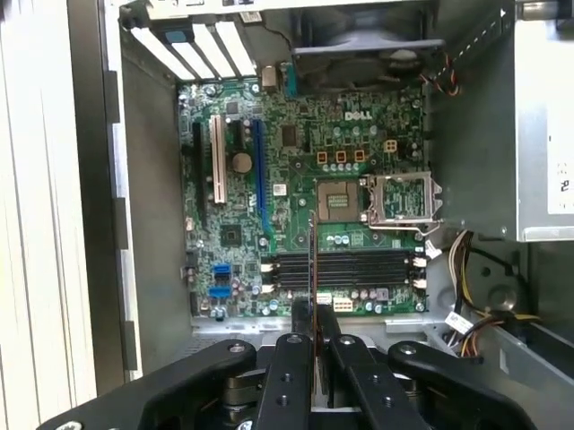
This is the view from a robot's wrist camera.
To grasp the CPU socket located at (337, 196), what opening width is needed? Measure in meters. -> It's about 0.04 meters across.
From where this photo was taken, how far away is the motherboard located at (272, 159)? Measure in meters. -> Maybe 0.36 meters.
